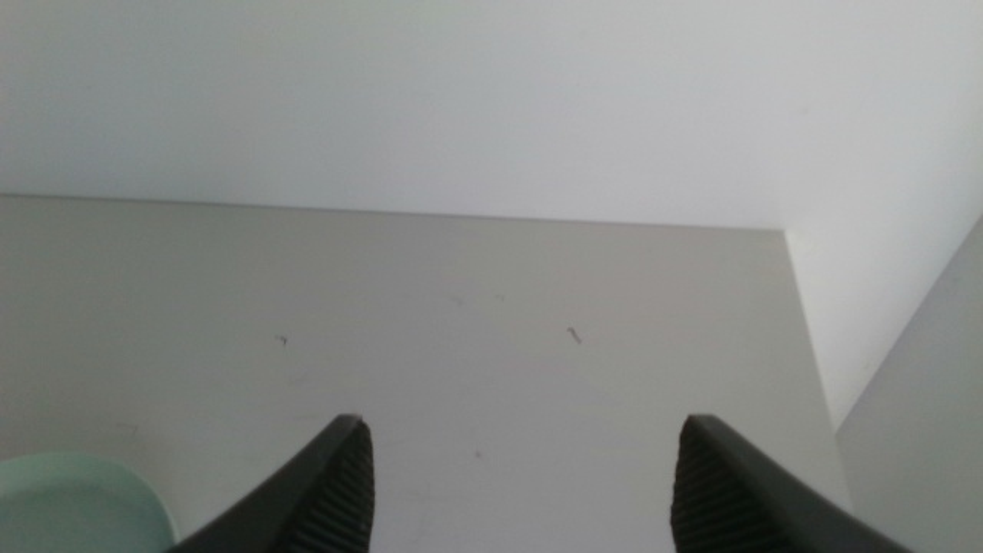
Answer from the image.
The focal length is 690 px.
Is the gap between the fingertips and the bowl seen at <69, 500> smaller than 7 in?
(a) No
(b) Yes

(a) No

